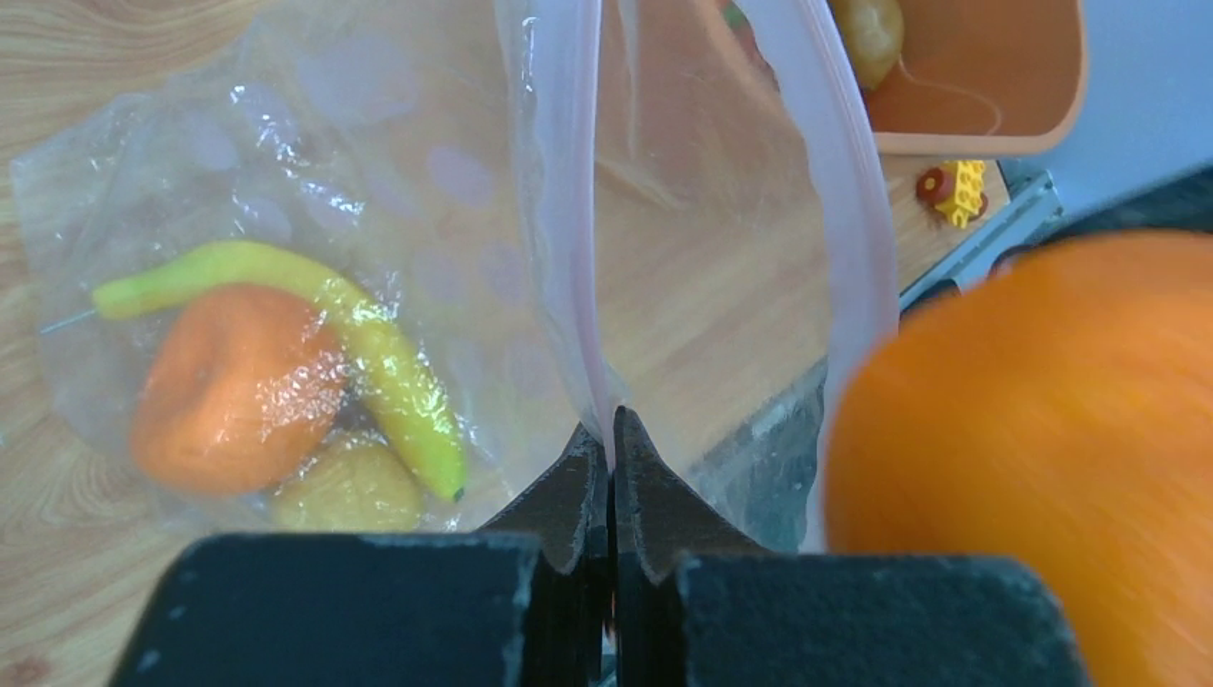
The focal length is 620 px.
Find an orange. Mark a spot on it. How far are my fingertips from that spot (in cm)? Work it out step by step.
Where the fingertips would meet: at (612, 421), depth ≈ 14.9 cm
Orange: at (246, 378), depth ≈ 26.3 cm
Forward = object depth − fingertip depth = 26.3 − 14.9 = 11.4 cm
Right of the fingertips ≈ -15.8 cm
Down from the fingertips ≈ -0.5 cm
Total distance = √(forward² + right² + down²) = √(11.4² + (-15.8)² + (-0.5)²) = 19.5 cm
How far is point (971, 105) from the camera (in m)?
0.35
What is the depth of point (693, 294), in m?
0.41
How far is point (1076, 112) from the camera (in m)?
0.33
